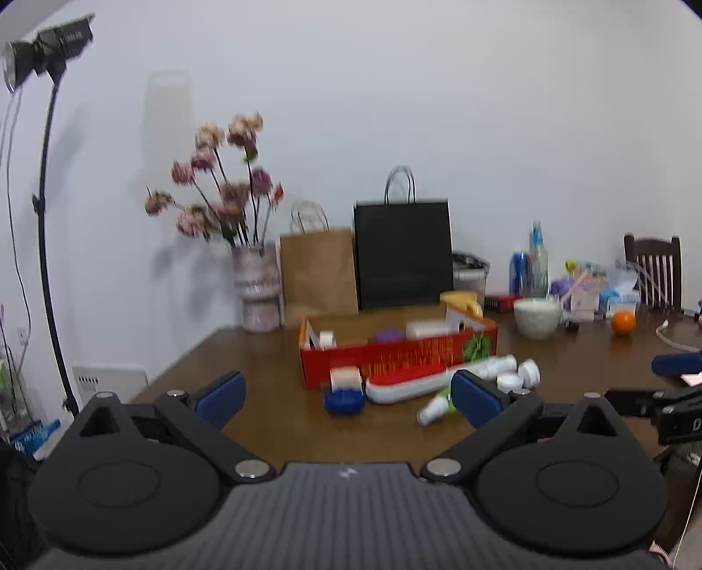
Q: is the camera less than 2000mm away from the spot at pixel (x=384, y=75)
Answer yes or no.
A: yes
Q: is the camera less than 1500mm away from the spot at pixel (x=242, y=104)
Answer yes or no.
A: yes
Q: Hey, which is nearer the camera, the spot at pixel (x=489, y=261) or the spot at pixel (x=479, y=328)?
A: the spot at pixel (x=479, y=328)
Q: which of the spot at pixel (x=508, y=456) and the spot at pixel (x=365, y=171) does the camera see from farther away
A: the spot at pixel (x=365, y=171)
